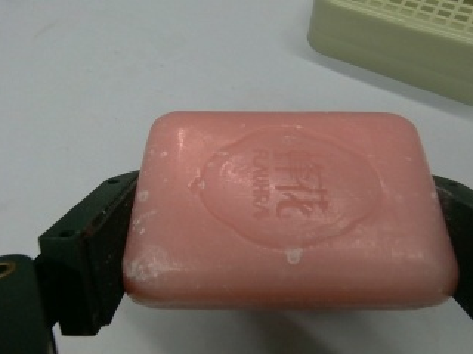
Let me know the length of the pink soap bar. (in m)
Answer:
0.071 m
